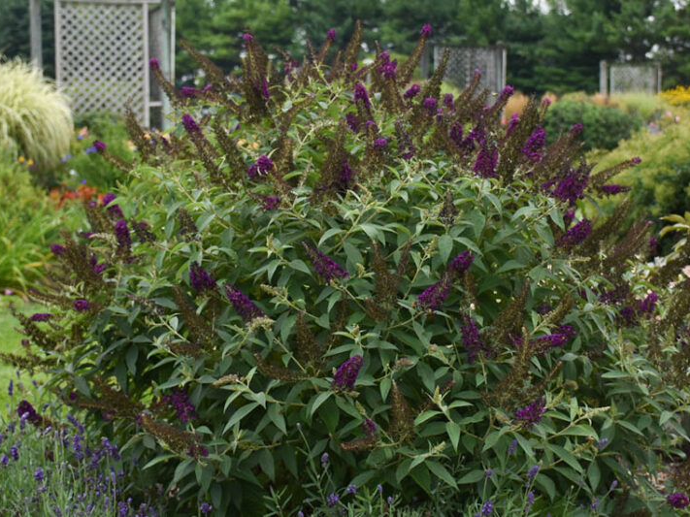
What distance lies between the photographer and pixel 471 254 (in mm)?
2172

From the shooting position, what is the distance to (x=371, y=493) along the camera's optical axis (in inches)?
90.4

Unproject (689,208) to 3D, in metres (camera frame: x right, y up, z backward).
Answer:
(2.50, 0.37, -5.89)

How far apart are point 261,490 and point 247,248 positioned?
2.40ft

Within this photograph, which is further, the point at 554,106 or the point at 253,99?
the point at 554,106

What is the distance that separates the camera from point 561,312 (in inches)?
83.8

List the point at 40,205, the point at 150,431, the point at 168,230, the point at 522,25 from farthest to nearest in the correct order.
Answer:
the point at 522,25 → the point at 40,205 → the point at 168,230 → the point at 150,431

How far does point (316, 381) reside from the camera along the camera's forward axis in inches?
83.3

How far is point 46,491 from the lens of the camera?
7.59ft

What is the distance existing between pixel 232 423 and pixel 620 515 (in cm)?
121

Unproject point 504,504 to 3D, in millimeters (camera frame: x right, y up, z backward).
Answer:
(433, -671, -2202)

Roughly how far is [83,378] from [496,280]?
1322mm

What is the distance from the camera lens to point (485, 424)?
2321 millimetres

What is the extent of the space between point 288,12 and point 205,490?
125 feet

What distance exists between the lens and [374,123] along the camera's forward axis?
2454 mm

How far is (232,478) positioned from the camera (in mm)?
2277

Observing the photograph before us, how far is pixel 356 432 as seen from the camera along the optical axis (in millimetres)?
2268

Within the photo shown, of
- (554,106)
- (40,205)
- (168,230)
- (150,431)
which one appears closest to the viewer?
(150,431)

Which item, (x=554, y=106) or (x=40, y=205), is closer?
(x=40, y=205)

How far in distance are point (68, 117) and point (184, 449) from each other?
1035 cm

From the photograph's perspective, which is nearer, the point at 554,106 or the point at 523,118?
the point at 523,118

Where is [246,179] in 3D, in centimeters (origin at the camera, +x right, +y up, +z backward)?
(-30, 23, -241)

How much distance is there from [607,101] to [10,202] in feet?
56.8
